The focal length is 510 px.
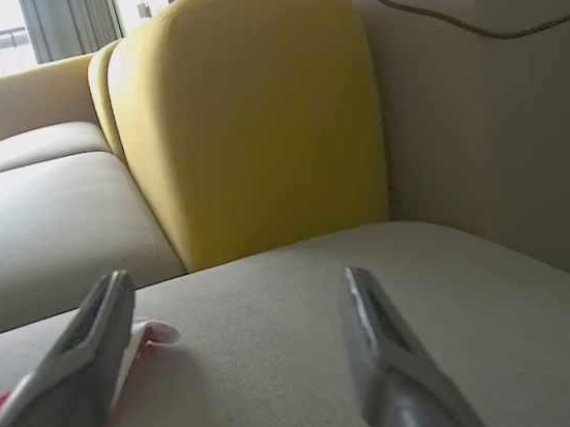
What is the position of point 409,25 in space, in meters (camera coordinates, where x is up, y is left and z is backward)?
(0.218, -0.143, -0.607)

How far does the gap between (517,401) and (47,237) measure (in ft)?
2.360

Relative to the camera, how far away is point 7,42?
9.353ft

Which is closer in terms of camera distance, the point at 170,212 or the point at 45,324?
the point at 45,324

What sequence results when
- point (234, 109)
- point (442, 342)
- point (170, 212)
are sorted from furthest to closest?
point (170, 212)
point (234, 109)
point (442, 342)

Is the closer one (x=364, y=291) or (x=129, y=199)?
(x=364, y=291)

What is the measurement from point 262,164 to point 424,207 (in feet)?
0.705

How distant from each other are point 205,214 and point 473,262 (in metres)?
0.329

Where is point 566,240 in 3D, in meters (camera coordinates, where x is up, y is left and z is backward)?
(-0.031, -0.330, -0.643)

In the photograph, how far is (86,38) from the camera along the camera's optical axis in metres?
2.902

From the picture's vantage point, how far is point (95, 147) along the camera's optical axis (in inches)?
63.49

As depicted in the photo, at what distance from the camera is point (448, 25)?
0.555 m

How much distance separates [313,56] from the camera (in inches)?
24.76

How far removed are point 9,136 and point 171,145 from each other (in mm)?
2045

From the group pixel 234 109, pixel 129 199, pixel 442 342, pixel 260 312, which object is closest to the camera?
pixel 442 342

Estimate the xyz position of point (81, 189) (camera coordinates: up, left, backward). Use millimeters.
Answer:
(49, 425, -1042)

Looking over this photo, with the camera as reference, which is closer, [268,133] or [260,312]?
[260,312]

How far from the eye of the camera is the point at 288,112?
0.641 m

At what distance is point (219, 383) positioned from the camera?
0.363 m

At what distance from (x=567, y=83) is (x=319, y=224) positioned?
32.3 cm

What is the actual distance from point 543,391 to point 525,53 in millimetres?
363

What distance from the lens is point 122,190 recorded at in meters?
1.037

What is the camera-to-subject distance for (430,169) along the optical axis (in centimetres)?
64.7
